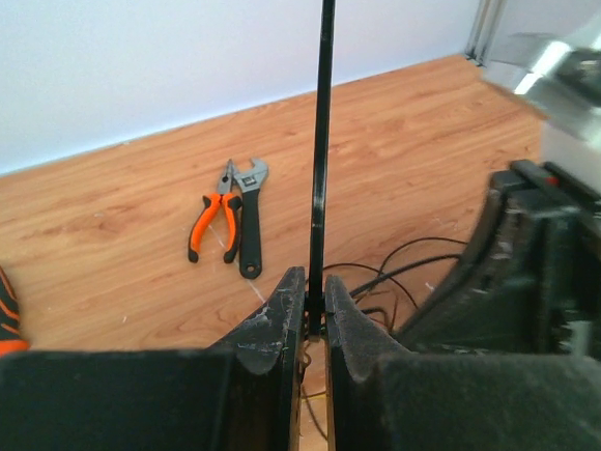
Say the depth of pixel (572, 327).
0.16 m, roughly.
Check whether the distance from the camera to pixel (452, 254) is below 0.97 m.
Yes.
